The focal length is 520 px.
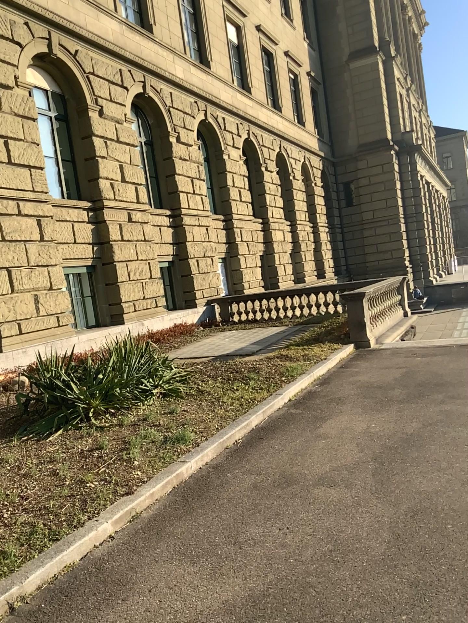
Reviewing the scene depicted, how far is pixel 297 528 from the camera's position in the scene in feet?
10.3

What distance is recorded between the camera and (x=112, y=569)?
291cm

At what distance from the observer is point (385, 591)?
2.45 metres

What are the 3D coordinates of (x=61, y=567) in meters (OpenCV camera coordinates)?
(-0.99, 1.51, 2.97)

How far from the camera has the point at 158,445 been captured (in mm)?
4711

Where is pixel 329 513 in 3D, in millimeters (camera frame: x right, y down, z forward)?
(612, 1331, 3291)

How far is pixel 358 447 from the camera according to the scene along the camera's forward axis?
14.4 feet

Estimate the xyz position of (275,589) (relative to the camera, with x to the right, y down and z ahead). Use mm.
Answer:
(210, 1408, 2557)

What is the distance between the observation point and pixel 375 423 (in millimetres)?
4914

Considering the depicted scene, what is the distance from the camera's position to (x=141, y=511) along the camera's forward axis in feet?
11.8

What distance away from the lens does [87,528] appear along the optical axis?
3.37 meters

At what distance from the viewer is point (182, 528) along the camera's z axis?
3.32 metres

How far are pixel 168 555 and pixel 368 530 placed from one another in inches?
46.2

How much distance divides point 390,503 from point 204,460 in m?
1.71
